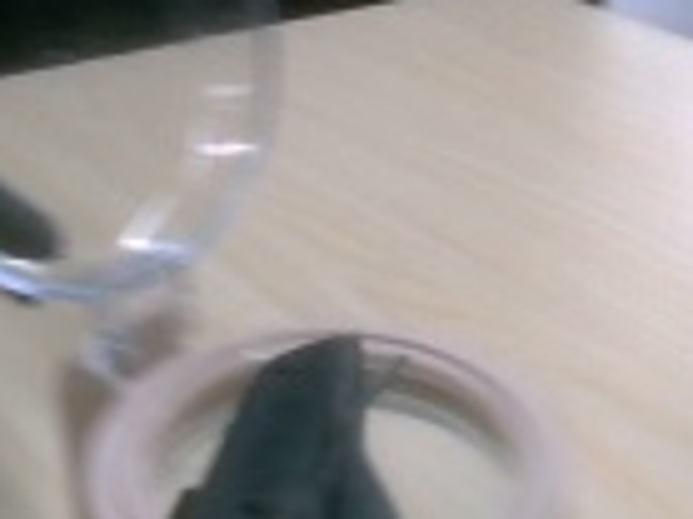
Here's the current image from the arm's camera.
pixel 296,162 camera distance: 0.500 m.
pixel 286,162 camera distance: 0.500 m.
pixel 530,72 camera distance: 0.603 m.
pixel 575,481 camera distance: 0.310 m.
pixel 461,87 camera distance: 0.580 m.
